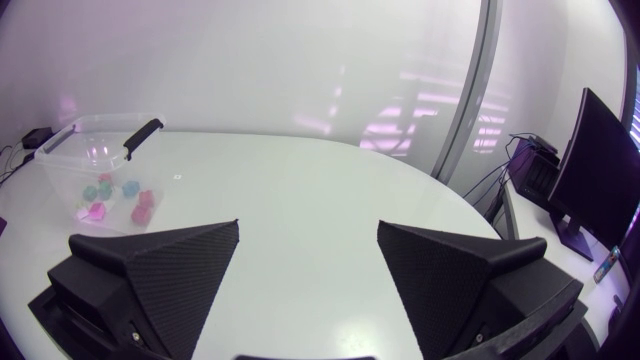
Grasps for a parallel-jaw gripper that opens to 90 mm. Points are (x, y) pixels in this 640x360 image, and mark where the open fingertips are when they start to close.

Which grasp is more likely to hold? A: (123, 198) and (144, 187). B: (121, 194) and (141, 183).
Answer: B

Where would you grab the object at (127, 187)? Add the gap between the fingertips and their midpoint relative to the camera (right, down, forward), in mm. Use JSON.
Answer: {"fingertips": [[118, 194], [144, 183]], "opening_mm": 73, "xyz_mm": [-415, 48, 406]}

